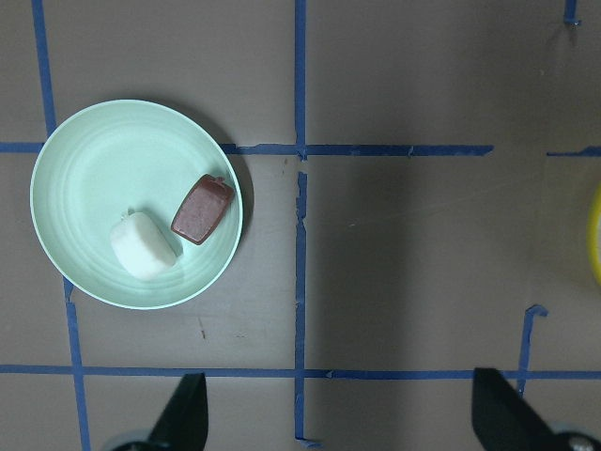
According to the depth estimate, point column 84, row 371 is 476 mm from the camera.
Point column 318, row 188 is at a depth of 431 mm.
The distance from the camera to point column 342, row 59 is 404 mm.
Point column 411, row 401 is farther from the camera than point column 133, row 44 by 77 mm.
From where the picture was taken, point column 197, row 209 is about 392 mm away.
